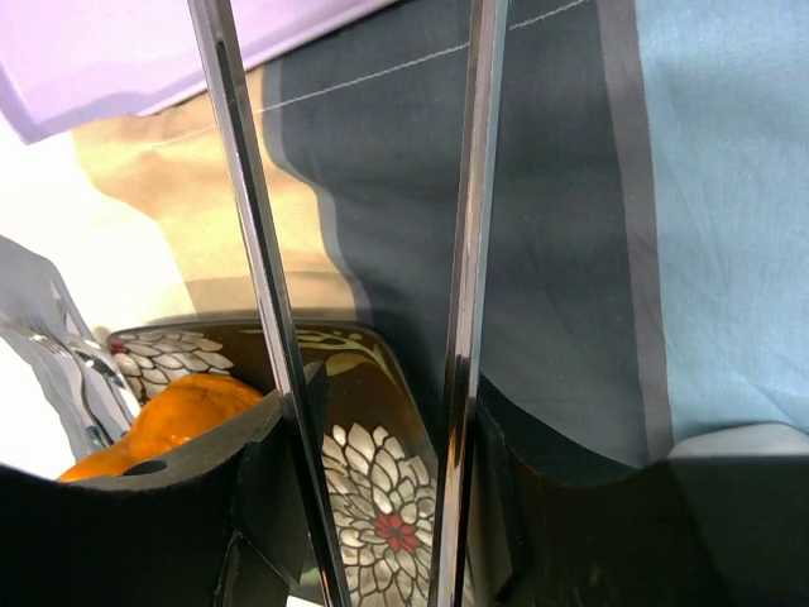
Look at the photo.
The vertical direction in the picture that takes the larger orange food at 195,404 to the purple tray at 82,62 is up.
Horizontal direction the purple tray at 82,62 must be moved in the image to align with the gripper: right.
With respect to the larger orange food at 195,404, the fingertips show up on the right side of the frame.
